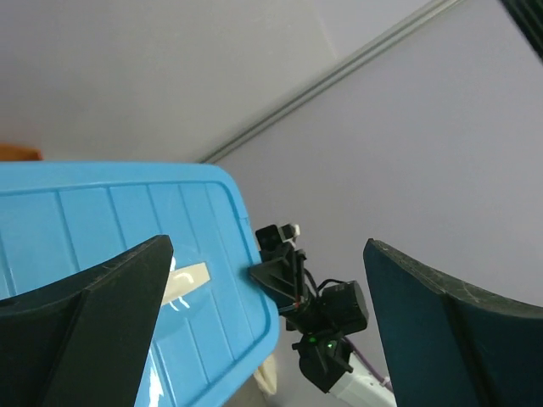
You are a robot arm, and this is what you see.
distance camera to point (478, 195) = 74cm
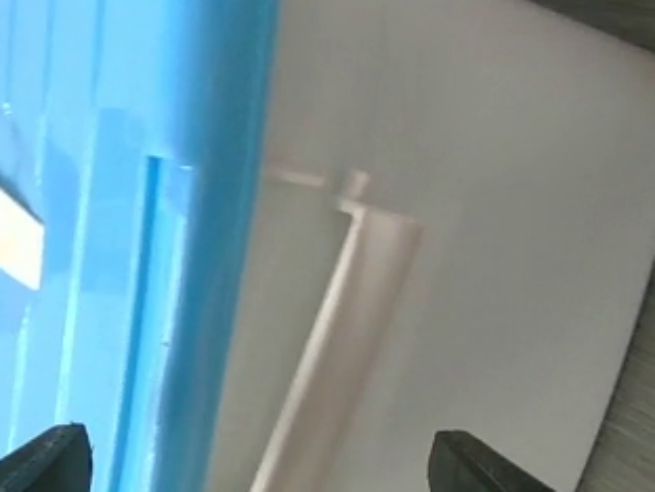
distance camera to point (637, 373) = 28cm
